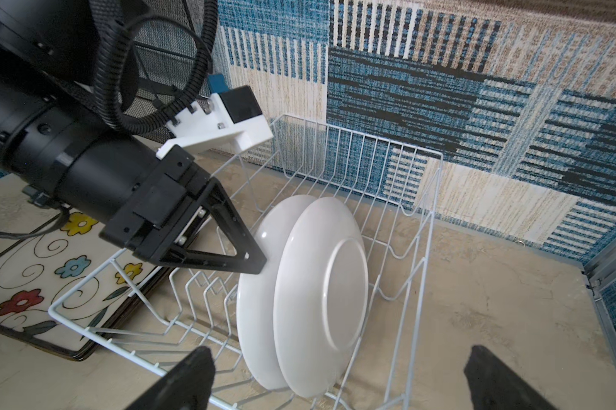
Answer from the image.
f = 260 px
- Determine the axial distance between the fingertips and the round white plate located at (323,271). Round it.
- About 5 inches along the axis.
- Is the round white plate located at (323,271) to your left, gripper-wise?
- yes
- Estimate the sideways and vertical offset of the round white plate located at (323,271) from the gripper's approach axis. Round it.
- Shift 1 inch to the left and 3 inches down.
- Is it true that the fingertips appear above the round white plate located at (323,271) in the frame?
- No.
